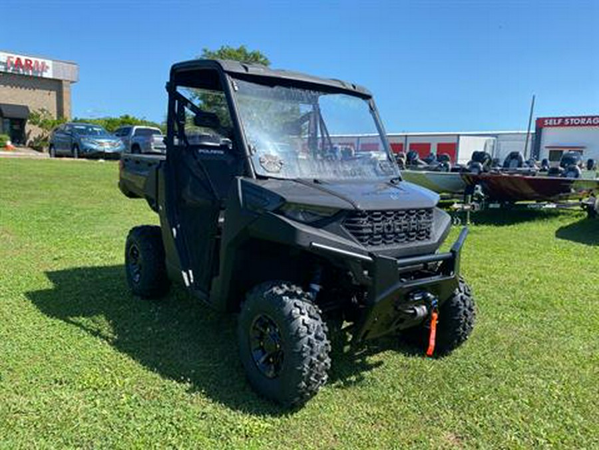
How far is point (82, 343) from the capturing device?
404cm

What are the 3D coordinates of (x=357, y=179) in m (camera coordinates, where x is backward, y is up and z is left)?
(-3.86, 0.33, -0.42)

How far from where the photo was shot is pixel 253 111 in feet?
12.0

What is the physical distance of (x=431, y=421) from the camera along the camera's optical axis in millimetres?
3193

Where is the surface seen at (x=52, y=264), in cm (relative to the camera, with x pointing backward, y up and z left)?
(-629, -46, 287)

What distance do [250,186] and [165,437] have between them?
1511 millimetres

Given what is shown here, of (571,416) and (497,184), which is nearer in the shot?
(571,416)

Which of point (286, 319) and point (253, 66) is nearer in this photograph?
point (286, 319)

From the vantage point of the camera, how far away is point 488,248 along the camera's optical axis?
27.5 ft

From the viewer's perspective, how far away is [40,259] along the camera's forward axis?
649cm

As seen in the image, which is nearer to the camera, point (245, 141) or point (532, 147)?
point (245, 141)

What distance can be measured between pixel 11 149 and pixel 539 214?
106ft

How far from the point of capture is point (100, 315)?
470 cm

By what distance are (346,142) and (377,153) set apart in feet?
1.02

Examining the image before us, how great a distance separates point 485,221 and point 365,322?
9166 mm

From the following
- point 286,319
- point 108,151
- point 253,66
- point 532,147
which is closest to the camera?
point 286,319

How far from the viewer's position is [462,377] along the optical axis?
3762mm

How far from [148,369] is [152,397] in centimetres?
39

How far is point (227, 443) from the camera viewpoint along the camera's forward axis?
2.88 meters

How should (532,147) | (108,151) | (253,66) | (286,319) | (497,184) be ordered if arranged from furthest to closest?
(532,147)
(108,151)
(497,184)
(253,66)
(286,319)

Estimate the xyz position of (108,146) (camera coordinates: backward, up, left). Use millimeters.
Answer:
(-23469, 3416, 8324)

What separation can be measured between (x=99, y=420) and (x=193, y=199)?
70.1 inches

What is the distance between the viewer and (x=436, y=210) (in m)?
3.88
